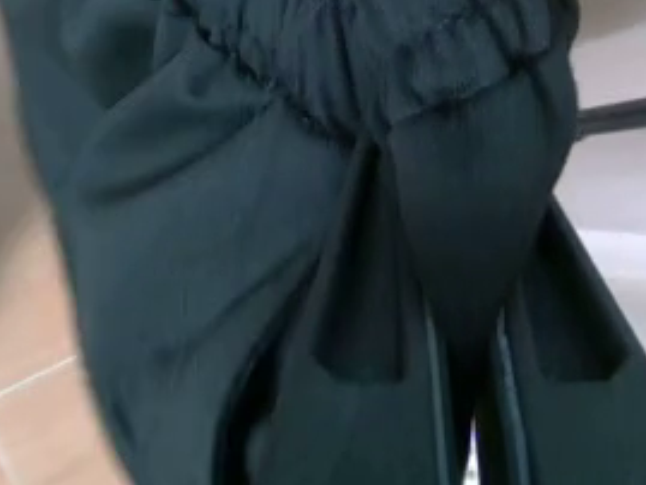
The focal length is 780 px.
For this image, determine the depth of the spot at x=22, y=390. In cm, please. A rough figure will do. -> 121 cm.
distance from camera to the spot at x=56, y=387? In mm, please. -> 1224 mm.
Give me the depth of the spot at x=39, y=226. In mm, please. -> 1197 mm.
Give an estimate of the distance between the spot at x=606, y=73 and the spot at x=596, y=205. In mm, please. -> 171 mm.
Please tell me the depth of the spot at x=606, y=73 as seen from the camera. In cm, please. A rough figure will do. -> 84 cm.
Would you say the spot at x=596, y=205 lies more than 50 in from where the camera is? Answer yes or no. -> No.
